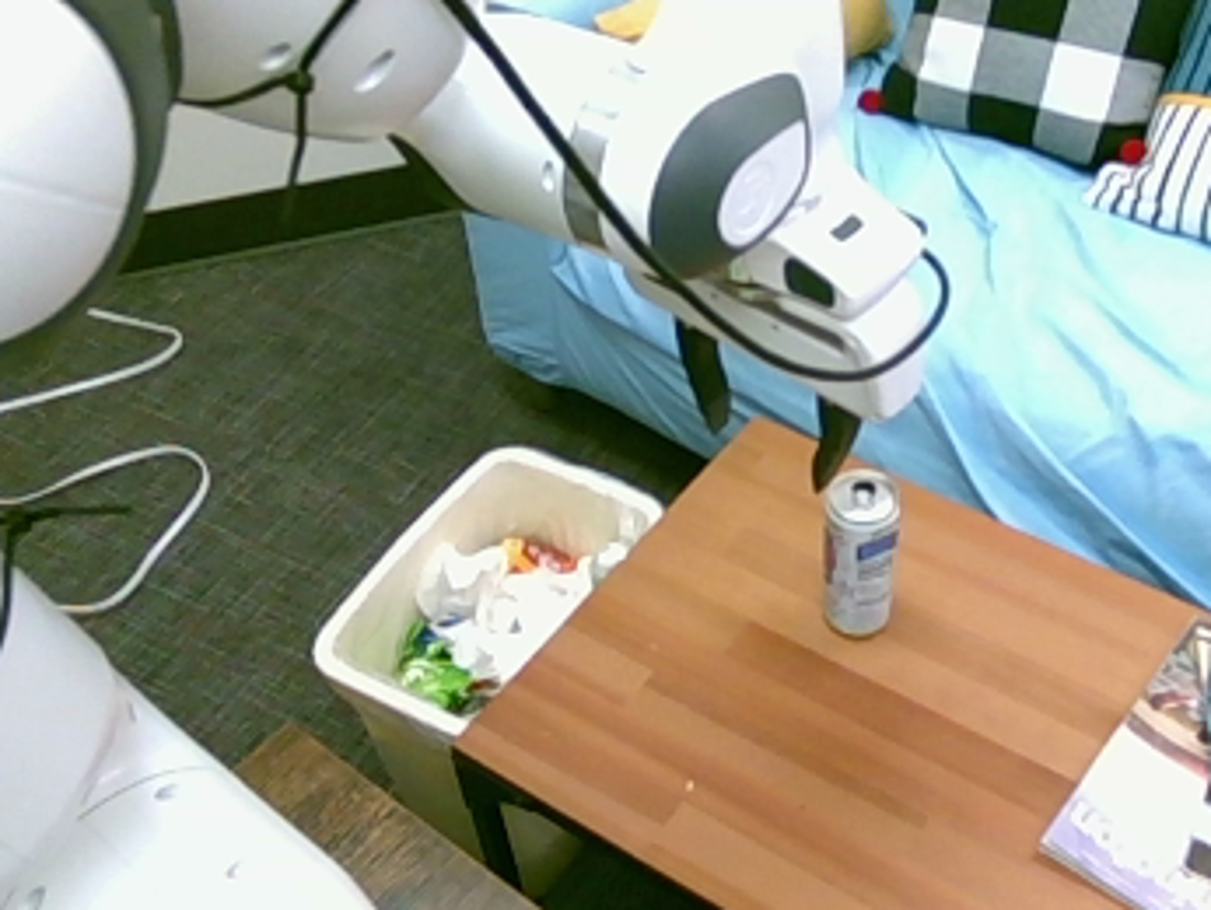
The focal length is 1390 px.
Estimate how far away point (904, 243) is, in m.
0.72
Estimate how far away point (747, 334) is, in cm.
81.1
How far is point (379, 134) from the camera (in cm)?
43.1
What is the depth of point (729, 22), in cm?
61.4
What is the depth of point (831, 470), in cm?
86.3
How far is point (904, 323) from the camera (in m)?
0.74
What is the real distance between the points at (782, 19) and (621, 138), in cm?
9.6
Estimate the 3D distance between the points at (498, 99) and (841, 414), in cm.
28.4
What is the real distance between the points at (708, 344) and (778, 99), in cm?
25.4
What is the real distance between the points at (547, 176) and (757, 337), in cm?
21.2
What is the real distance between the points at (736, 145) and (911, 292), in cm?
17.4
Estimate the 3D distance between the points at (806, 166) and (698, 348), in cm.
23.0
